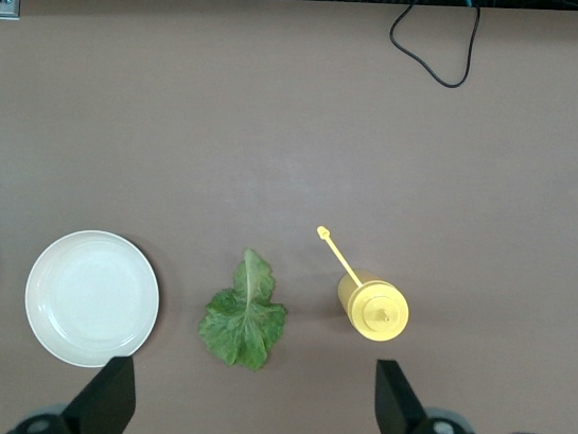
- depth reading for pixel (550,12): 23.9 in
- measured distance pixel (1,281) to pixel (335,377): 20.7 in
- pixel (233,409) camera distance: 23.7 in
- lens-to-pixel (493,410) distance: 23.1 in
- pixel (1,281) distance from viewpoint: 24.2 in
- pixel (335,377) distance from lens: 23.5 in
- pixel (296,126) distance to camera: 24.1 in
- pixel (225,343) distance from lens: 23.1 in
